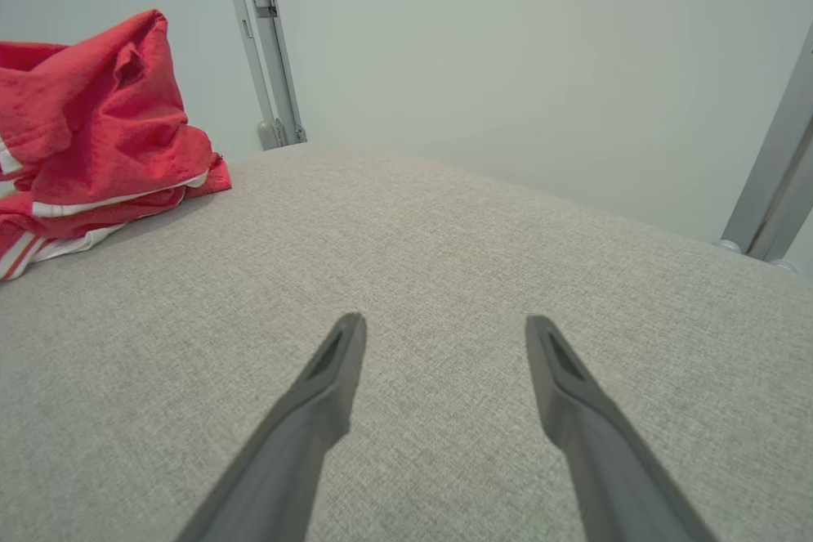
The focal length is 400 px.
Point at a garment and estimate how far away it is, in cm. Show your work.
Position in the image: (78, 139)
Opposite edges: (12, 42), (93, 246)
Span in the image = √((93 − 12)² + (246 − 42)²) = 219 px
Actual span ≈ 16.0 cm
Depth = focal length × actual span / span in the image = 400 × 16.0 / 219 = 29.2 cm
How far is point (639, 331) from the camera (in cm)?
20.7
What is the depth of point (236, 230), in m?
0.31
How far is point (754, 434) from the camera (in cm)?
15.8
